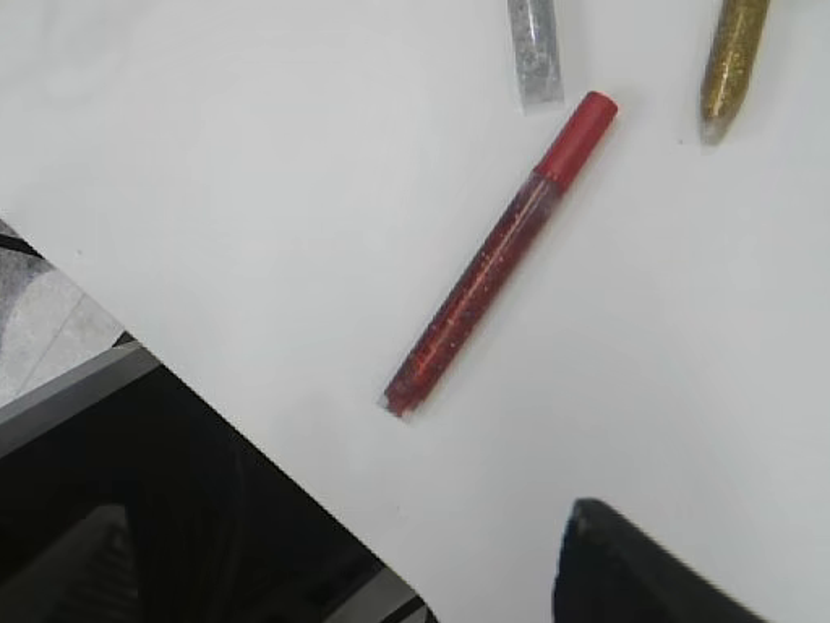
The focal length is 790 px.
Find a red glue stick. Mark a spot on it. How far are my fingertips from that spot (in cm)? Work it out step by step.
Where the fingertips would meet: at (340, 525), depth: about 12.1 cm
Red glue stick: at (500, 253), depth: about 27.8 cm
Ahead = object depth - fingertip depth = 27.8 - 12.1 = 15.7 cm
Right of the fingertips: about 5.4 cm
Down from the fingertips: about -6.2 cm
Straight-line distance = sqrt(ahead^2 + right^2 + down^2) = sqrt(15.7^2 + 5.4^2 + (-6.2)^2) = 17.7 cm
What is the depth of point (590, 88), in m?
0.281
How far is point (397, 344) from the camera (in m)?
0.300
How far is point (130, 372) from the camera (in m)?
0.753
